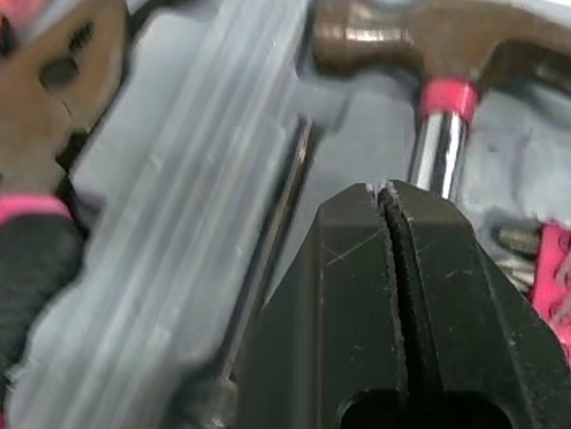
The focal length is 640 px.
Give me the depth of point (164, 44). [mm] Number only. 150
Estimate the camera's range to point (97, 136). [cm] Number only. 13.8
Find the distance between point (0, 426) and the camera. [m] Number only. 0.112
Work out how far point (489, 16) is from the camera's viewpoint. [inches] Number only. 5.9
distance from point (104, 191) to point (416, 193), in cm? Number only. 7.0
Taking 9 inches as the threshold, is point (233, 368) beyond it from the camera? Nope.
